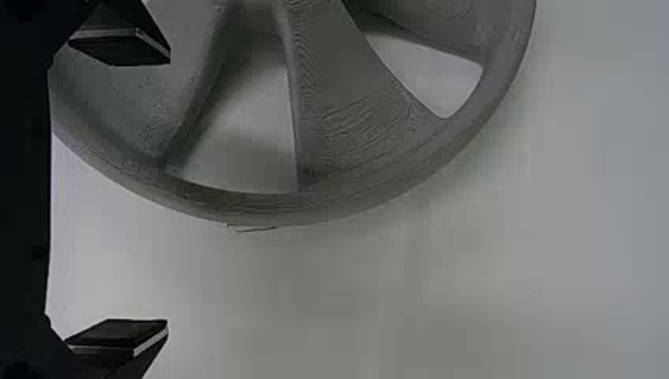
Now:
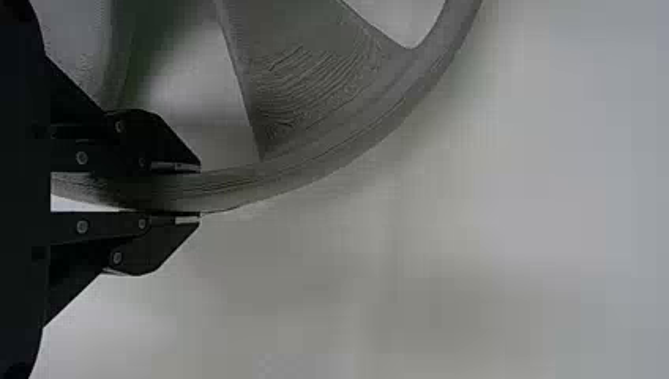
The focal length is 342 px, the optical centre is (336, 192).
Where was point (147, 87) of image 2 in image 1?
[199, 131]
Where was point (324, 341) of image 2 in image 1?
[348, 362]
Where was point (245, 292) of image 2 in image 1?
[278, 314]
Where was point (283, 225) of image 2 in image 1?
[313, 254]
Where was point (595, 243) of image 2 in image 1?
[602, 277]
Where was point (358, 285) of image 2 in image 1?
[380, 310]
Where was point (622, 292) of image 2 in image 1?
[631, 325]
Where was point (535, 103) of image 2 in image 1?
[542, 147]
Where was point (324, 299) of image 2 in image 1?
[349, 322]
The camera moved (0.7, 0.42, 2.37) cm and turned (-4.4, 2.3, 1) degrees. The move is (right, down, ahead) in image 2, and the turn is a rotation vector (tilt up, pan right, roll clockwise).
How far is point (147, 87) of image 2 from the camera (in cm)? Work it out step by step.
Match in image 1: (199, 131)
Lens distortion: small
With the camera's turn undone = (199, 131) rotated by (4.4, -2.3, -1) degrees = (179, 105)
Disparity in x = 179 - 147 = 32 px
Pixels from centre = 179 - 336 = -157 px
Depth = (focal length * move right - pixels from centre * move ahead) / disparity = (342 * 0.7 - (-157) * 2.37) / 32 = (239.4 - (-372.09)) / 32 = 611.49 / 32 = 19.1 cm
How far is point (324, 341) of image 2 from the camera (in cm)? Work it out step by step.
Match in image 1: (348, 362)
Lens distortion: small
With the camera's turn undone = (348, 362) rotated by (4.4, -2.3, -1) degrees = (337, 330)
Disparity in x = 337 - 324 = 13 px
Pixels from centre = 337 - 336 = 1 px
Depth = (focal length * move right - pixels from centre * move ahead) / disparity = (342 * 0.7 - 1 * 2.37) / 13 = (239.4 - 2.37) / 13 = 237.03 / 13 = 18.2 cm
